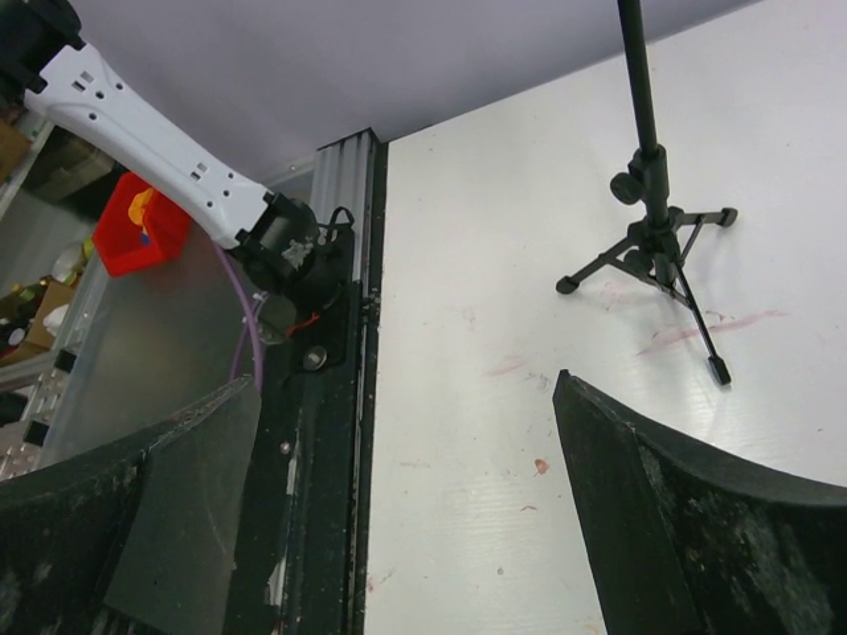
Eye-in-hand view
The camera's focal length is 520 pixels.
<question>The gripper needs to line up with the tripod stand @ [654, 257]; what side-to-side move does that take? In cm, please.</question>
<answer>17.7 centimetres right.</answer>
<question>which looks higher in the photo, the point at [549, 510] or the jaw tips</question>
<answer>The jaw tips.</answer>
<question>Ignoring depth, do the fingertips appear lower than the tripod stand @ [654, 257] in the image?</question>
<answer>Yes.</answer>
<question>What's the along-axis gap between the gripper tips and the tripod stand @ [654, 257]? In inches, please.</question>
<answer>Roughly 7.9 inches.</answer>
